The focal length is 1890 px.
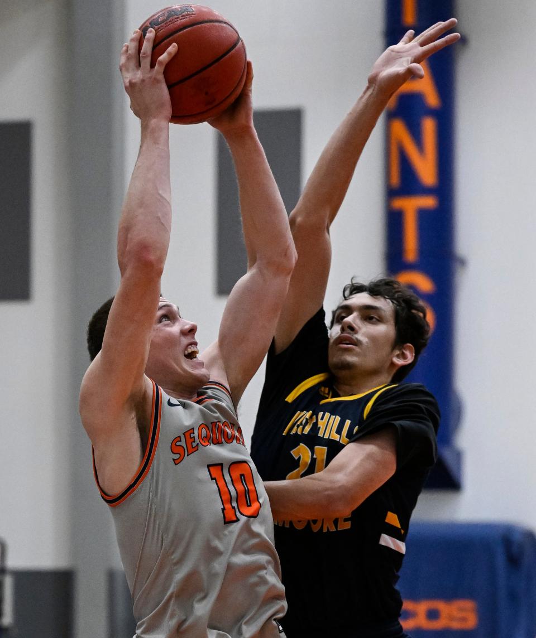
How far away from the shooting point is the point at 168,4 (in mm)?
13906

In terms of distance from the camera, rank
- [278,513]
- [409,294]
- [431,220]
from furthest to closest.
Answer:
[431,220] > [409,294] > [278,513]

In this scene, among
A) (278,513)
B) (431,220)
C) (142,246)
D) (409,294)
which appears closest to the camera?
(142,246)

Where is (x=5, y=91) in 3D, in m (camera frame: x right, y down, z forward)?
(-1.96, -1.69, 14.07)

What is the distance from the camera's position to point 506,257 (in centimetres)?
1283

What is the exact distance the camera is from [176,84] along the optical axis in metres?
4.91

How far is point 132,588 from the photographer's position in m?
4.73

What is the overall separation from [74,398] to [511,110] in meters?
3.62

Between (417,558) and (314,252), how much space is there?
5.71 meters

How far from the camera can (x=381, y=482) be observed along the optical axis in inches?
212

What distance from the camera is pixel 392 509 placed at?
571cm

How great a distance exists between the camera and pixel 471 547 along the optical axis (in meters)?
11.6

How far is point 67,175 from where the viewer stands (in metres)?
13.7

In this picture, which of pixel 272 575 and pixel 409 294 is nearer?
pixel 272 575

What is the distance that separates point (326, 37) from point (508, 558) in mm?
4066

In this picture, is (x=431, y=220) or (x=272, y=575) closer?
(x=272, y=575)

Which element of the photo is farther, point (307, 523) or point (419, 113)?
point (419, 113)

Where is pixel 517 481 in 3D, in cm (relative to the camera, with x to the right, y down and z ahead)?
(166, 108, 1259)

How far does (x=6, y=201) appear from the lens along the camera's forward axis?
13.8 m

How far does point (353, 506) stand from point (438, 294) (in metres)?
7.26

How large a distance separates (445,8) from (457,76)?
54cm

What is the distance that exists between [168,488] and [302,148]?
8.95 metres

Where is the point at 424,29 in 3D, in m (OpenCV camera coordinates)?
(1.04, -1.93, 12.59)
